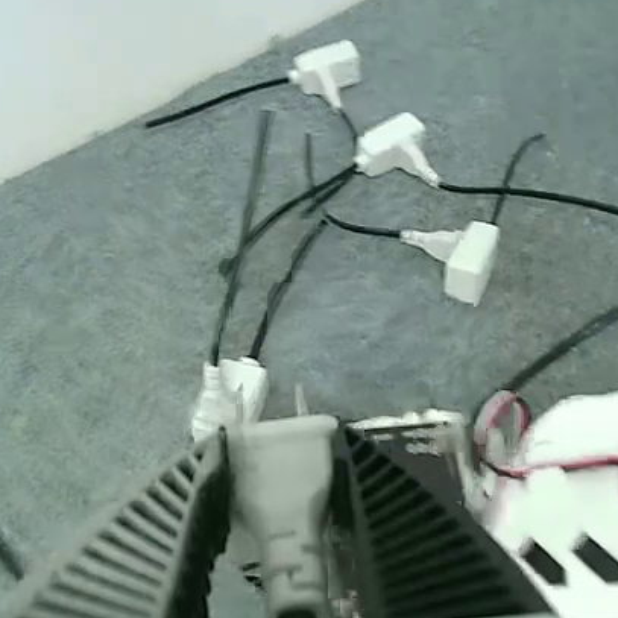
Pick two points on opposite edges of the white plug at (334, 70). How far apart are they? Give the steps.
Real size ~ 5.0 cm
Opposite edges: (303, 53), (356, 83)
Apparent size = sqrt((356 - 303)**2 + (83 - 53)**2) = 61 px
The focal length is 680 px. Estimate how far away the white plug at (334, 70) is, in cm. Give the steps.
Distance = focal length * real size / apparent size = 680 * 5.0 / 61 = 55.7 cm
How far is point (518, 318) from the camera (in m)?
0.428
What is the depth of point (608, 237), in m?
0.462
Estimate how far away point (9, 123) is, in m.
0.514
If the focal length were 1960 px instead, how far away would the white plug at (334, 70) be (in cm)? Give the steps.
Distance = focal length * real size / apparent size = 1960 * 5.0 / 61 = 160.7 cm
